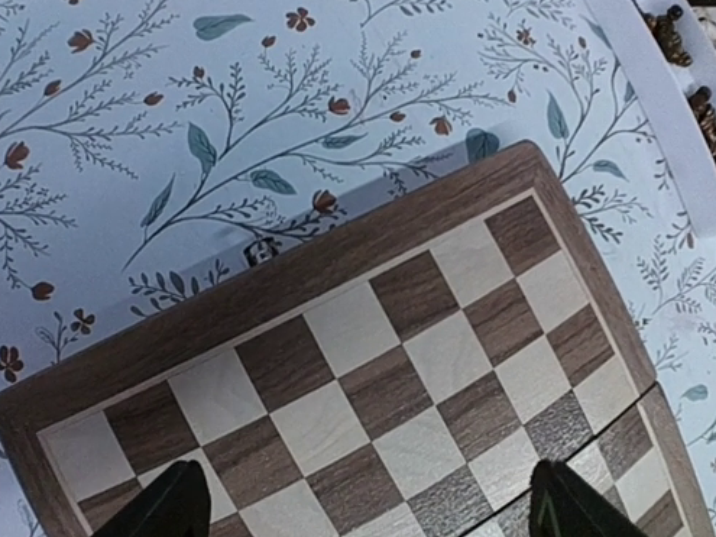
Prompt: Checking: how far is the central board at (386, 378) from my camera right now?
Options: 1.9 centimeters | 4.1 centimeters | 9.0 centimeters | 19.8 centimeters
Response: 19.8 centimeters

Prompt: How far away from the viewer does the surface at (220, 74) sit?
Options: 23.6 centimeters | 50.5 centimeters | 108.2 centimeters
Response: 23.6 centimeters

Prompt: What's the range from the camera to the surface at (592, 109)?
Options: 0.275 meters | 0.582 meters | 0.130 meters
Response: 0.275 meters

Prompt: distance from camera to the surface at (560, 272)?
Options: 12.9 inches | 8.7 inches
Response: 8.7 inches

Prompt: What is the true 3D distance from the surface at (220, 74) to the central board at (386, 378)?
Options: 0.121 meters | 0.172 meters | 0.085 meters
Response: 0.172 meters

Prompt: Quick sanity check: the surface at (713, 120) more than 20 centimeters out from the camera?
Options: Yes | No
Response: Yes

